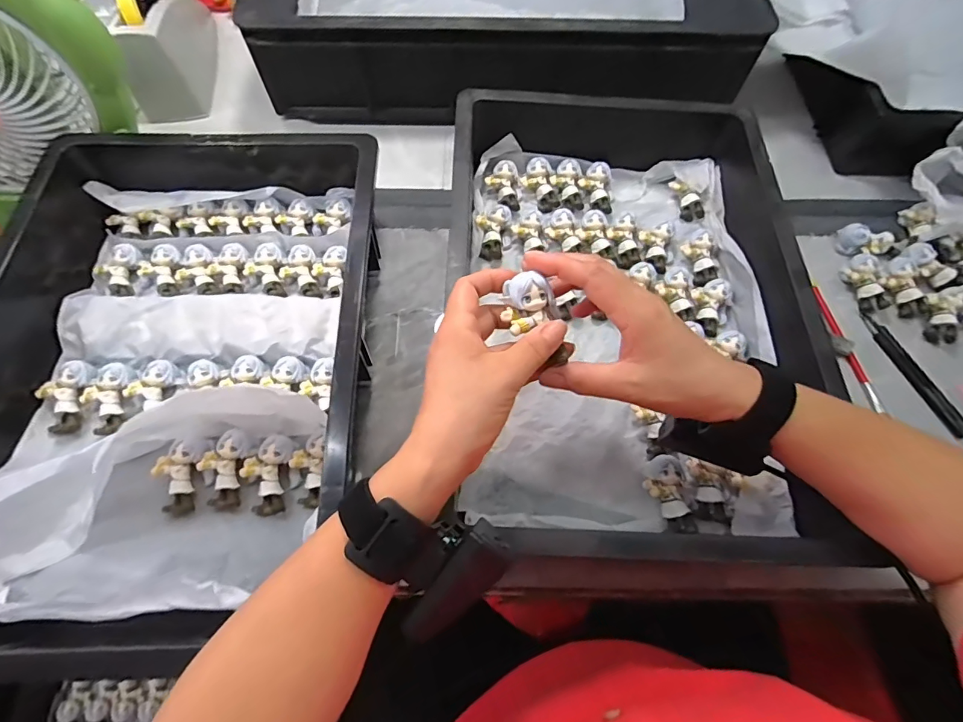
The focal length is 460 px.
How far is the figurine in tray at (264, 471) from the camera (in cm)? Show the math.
Edges: (272, 434), (259, 516)
Actual size: about 6.7 cm
Size in pixels = sqrt((272 - 259)^2 + (516 - 434)^2) = 83 px
Depth = focal length * actual size / size in pixels = 460 * 6.7 / 83 = 37.1 cm
